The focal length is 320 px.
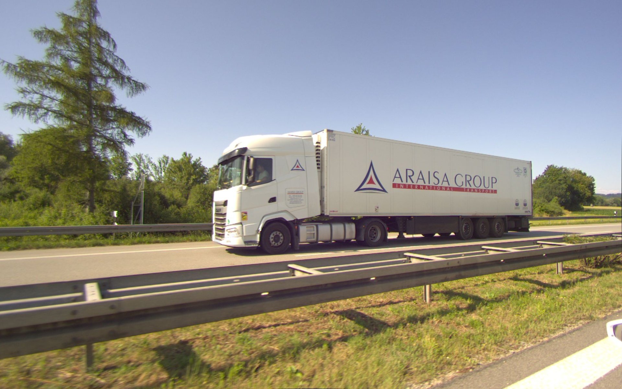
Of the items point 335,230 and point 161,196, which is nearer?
point 335,230

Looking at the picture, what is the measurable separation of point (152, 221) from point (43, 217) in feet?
14.3

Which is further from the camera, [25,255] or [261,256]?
[25,255]

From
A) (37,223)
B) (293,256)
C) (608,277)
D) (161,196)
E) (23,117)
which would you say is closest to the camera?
(608,277)

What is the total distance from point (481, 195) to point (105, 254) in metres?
15.9

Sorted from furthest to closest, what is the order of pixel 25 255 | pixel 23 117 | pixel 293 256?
pixel 23 117 > pixel 25 255 > pixel 293 256

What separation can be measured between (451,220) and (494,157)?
460 cm

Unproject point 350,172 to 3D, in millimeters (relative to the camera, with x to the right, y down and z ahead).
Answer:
(1372, -861, 11697)

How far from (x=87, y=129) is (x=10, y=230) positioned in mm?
5280

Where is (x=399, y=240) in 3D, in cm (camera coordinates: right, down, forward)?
(341, 164, 1265)

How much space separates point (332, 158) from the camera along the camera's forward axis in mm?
11121

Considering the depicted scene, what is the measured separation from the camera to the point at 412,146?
13.1 m

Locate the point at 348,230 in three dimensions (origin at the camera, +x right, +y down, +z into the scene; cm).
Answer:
(123, 114, 1132)

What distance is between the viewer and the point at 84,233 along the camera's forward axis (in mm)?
12456

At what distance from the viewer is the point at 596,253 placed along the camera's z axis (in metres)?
6.79

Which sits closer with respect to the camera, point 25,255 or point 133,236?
point 25,255

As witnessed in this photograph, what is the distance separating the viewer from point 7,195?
4802 cm

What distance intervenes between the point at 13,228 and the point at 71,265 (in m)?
7.67

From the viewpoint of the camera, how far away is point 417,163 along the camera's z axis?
13231mm

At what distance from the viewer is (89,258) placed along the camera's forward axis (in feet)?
33.0

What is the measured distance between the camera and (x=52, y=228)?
1455cm

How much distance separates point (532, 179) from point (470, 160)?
5.74m

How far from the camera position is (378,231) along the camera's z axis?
12.1 meters
